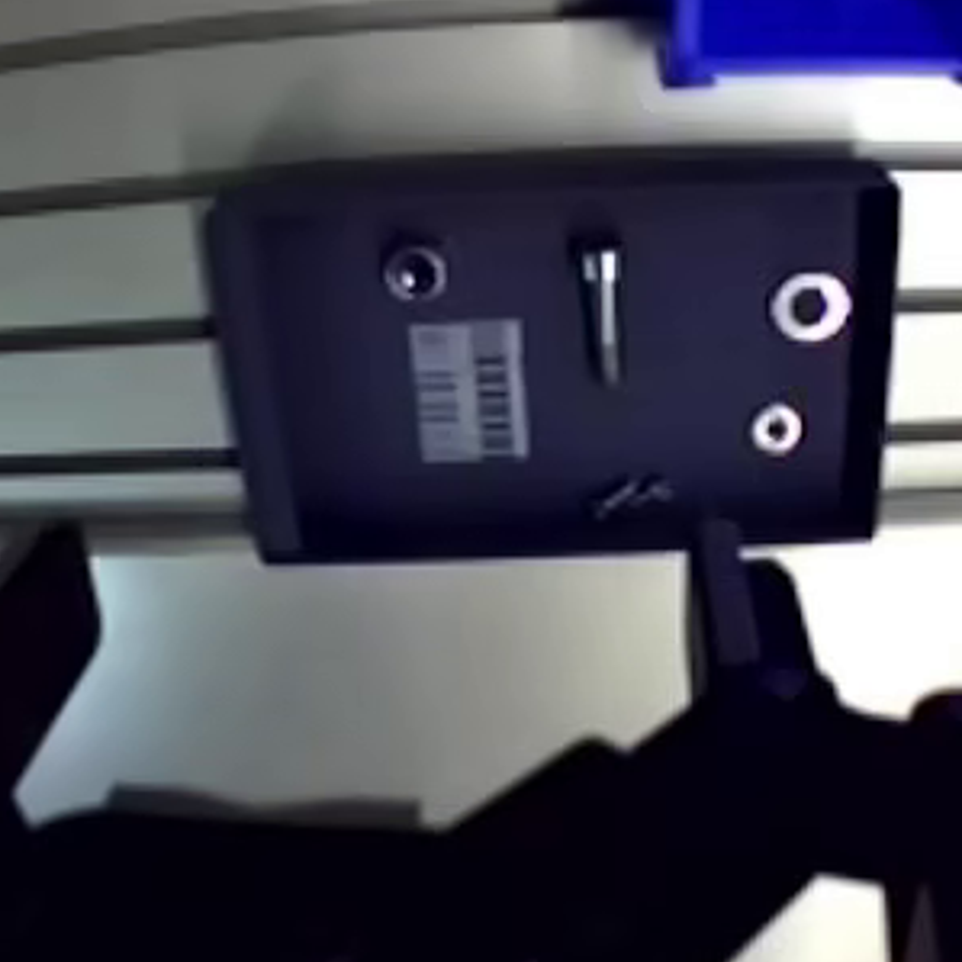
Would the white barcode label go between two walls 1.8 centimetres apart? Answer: nope
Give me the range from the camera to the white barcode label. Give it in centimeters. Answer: 40.1 centimetres
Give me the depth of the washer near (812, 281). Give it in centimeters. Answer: 39.0 centimetres
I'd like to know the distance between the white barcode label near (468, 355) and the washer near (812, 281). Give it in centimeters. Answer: 11.4 centimetres
